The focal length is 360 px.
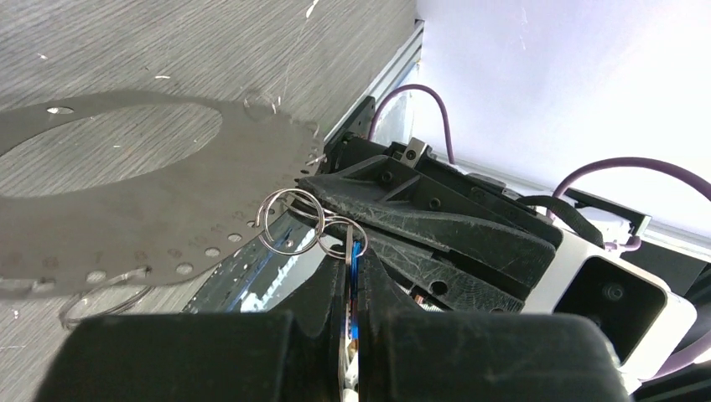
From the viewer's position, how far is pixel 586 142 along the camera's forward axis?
0.63m

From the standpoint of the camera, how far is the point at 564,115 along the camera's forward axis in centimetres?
61.6

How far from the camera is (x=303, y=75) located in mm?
348

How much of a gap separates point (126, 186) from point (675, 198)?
83.7cm

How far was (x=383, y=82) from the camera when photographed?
0.55 metres

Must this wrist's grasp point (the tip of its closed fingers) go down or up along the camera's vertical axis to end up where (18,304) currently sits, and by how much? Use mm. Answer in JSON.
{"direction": "down", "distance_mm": 34}

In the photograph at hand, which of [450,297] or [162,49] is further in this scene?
[162,49]

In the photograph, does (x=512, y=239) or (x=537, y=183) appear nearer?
(x=512, y=239)

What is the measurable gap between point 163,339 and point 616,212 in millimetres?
528

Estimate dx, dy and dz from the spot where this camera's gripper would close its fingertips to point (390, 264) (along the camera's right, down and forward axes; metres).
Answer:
(0.018, 0.009, 0.012)

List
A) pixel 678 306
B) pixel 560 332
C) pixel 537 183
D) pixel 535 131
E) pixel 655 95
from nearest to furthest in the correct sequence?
pixel 560 332, pixel 678 306, pixel 655 95, pixel 535 131, pixel 537 183

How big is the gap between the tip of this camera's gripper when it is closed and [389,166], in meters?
0.07

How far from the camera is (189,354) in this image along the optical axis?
3.1 cm

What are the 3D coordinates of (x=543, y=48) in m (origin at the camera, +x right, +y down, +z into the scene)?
(0.290, -0.240, 0.554)

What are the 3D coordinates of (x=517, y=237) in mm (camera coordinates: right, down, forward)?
(74, 16, 166)

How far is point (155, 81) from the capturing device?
0.689 feet

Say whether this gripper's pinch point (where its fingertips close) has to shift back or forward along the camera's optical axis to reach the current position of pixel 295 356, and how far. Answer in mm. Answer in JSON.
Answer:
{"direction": "back", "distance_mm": 111}

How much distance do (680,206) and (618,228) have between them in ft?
1.25

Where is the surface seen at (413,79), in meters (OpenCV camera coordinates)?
(0.109, -0.232, 0.677)

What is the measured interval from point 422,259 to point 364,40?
0.36 metres

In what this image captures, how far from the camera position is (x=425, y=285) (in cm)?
16.9

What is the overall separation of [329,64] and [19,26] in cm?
27.1

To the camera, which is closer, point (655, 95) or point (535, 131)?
point (655, 95)

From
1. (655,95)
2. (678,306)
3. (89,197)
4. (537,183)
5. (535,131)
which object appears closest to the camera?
(678,306)

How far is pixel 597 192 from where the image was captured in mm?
704

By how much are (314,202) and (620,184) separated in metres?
0.74

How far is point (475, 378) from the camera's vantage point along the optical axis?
3.0cm
